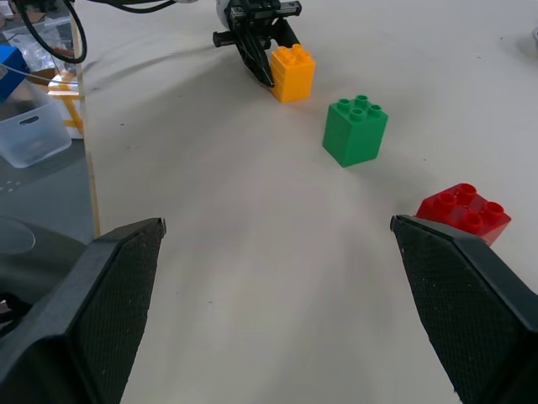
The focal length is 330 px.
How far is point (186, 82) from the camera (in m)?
0.336
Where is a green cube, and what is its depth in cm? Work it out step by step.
Location: (355, 130)
Opposite edges: (325, 123), (382, 139)
Apparent span = √((382 − 325)² + (139 − 123)²) = 59 px
Real span ≈ 4.2 cm
Depth = focal length × real span ÷ apparent span = 330 × 4.2 ÷ 59 = 23.5 cm
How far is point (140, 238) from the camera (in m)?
0.082
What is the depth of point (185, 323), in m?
0.156
